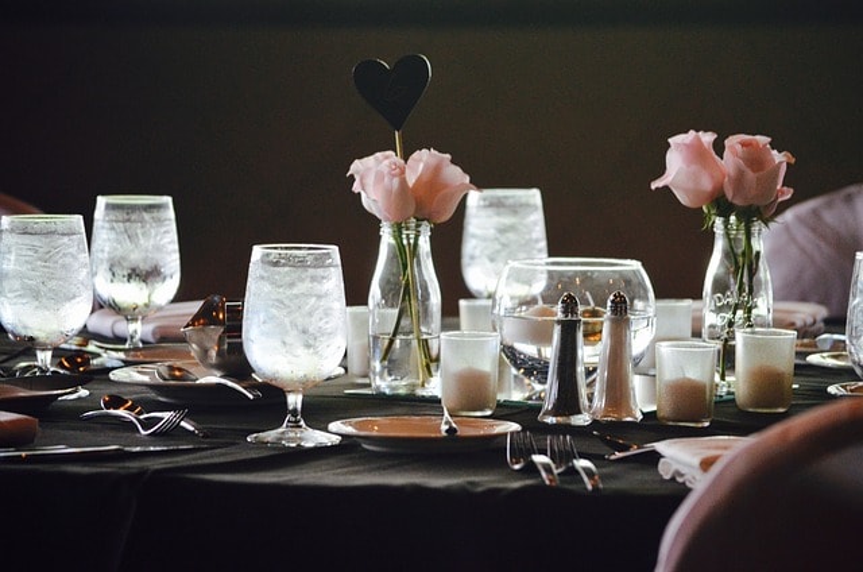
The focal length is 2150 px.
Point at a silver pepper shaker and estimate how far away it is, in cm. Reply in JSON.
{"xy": [567, 368], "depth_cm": 187.6}
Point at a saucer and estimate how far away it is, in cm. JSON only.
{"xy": [421, 433], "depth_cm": 174.2}
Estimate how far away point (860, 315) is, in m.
1.98
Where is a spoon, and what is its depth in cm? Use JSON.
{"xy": [140, 412], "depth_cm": 187.4}
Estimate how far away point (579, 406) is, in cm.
187.3
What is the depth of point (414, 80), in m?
2.10
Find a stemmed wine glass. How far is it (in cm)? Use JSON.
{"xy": [294, 328], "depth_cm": 175.7}
